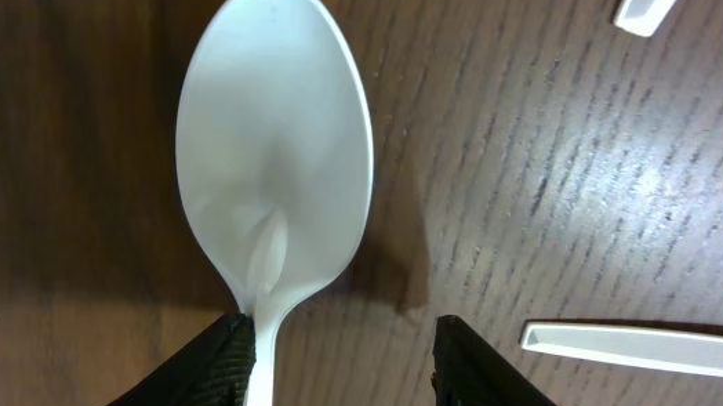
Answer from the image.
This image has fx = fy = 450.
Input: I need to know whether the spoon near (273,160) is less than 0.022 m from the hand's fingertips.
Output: no
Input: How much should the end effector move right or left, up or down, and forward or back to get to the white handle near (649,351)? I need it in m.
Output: 0.076 m right, then 0.011 m down, then 0.011 m forward
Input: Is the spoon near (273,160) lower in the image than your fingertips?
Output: no
